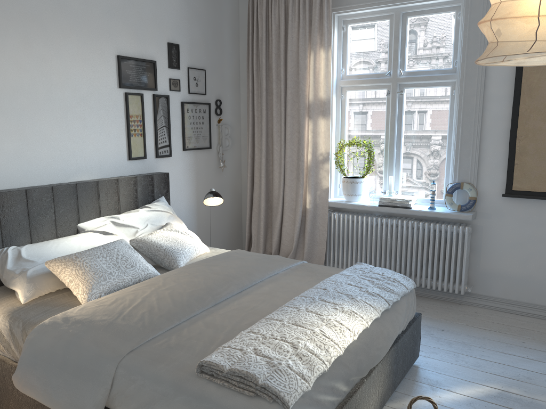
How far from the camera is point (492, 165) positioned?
356 centimetres

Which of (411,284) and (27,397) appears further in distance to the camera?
(411,284)

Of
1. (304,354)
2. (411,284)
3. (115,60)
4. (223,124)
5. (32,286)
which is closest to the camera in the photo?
(304,354)

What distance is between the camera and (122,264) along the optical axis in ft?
8.56

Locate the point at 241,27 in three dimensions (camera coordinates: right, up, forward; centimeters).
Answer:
(-30, 179, 457)

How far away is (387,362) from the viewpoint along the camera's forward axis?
2.32 meters

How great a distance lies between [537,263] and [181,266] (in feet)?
8.52

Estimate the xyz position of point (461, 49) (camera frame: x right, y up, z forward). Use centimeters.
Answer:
(142, 123, 356)

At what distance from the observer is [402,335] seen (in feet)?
8.25

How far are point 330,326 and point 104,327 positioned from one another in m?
0.97

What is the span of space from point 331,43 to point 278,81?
558 mm

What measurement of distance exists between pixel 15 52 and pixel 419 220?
3.09 meters

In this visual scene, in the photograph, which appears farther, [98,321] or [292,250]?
[292,250]

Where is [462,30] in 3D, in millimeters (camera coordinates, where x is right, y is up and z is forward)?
(1412, 1370, 3532)

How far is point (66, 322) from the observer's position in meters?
2.11

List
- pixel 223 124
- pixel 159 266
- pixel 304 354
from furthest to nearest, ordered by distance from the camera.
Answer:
pixel 223 124, pixel 159 266, pixel 304 354

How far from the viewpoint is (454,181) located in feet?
12.2

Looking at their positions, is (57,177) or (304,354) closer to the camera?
(304,354)

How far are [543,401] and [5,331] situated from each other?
8.90ft

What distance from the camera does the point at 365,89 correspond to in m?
4.10

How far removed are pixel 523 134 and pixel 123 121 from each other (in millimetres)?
2915

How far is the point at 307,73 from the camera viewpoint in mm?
3998

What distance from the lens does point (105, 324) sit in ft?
6.75
